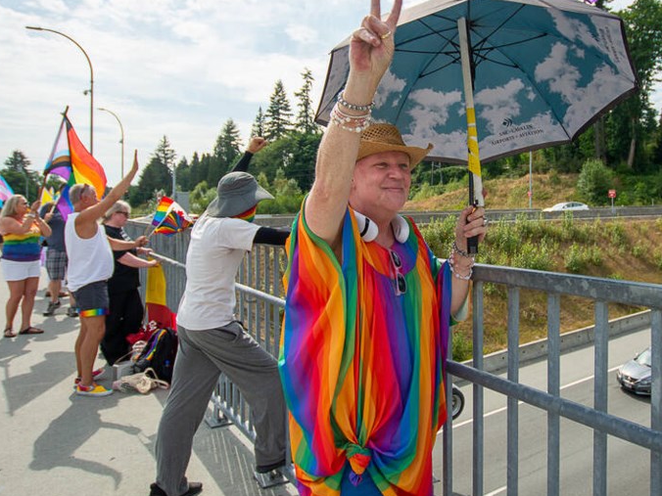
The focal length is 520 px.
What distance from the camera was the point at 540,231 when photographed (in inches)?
808

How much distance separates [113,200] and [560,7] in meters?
4.18

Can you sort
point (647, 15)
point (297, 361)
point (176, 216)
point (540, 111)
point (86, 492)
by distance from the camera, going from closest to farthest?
point (297, 361), point (540, 111), point (86, 492), point (176, 216), point (647, 15)

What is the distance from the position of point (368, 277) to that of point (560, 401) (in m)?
0.77

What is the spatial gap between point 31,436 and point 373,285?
12.7 feet

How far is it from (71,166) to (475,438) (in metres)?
6.94

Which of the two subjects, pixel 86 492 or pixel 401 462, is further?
pixel 86 492

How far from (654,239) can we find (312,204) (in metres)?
25.8

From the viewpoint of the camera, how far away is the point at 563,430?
11118 millimetres

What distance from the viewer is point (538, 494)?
26.7 ft

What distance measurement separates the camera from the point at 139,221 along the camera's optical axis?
870cm

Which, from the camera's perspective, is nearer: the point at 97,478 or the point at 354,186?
the point at 354,186

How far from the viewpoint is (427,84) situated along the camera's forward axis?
2.97m

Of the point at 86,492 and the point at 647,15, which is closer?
the point at 86,492

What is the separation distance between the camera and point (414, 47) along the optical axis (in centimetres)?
274

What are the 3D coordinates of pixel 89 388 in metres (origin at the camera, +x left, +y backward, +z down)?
(2.30, -5.32, 1.35)

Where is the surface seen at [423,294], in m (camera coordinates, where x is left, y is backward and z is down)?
(-0.35, -1.94, 0.18)

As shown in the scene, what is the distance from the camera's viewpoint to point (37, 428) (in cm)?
456

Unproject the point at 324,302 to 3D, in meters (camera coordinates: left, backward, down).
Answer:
(0.02, -1.76, 0.18)

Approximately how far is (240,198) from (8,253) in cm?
566

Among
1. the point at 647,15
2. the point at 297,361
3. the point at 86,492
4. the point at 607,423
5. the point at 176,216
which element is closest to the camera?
the point at 607,423

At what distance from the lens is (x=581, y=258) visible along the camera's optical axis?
63.7ft

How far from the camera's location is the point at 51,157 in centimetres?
902
